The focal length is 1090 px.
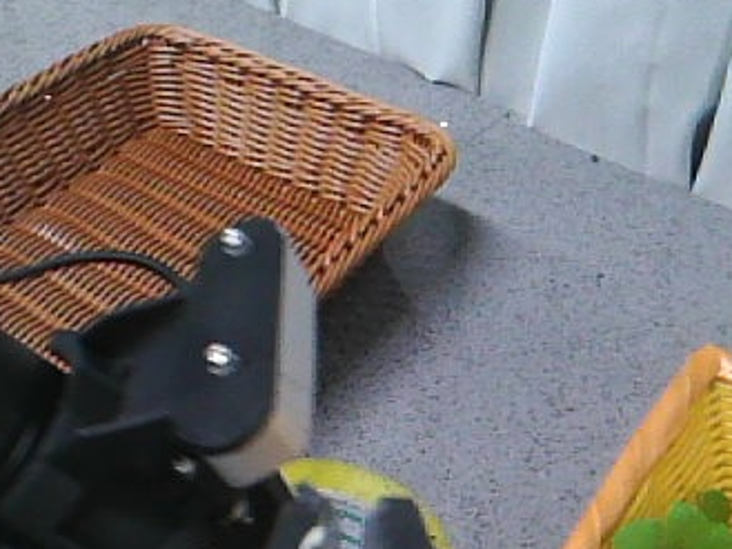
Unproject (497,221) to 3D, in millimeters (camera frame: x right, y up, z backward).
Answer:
(77, 31, -644)

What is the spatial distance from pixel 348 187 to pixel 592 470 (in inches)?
8.54

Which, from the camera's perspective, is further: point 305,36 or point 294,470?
point 305,36

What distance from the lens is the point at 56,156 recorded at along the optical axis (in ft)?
2.05

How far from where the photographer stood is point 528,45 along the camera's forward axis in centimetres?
71.2

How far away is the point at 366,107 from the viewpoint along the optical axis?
60.7 centimetres

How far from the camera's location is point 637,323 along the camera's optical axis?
22.99 inches

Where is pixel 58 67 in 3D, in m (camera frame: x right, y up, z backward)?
(-0.177, 0.119, -0.625)

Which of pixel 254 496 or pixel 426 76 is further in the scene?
pixel 426 76

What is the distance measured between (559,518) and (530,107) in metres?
0.32

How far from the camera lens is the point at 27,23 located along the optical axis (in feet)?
2.60

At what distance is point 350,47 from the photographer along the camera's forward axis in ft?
2.59

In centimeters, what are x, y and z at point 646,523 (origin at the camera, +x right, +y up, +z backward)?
(10.2, -9.1, -40.0)

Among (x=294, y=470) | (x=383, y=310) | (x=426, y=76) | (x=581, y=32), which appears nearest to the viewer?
(x=294, y=470)

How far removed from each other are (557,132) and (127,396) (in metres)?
0.50

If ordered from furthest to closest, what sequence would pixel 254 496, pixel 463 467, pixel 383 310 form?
pixel 383 310 → pixel 463 467 → pixel 254 496

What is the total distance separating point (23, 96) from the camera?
0.60 m

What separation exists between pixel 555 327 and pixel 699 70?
17.2 centimetres

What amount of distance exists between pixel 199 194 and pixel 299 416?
0.39 metres

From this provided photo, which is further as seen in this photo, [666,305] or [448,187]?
[448,187]

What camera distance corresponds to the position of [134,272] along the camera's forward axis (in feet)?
1.88

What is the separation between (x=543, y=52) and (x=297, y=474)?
0.36 meters

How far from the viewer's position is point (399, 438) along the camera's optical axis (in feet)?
1.69
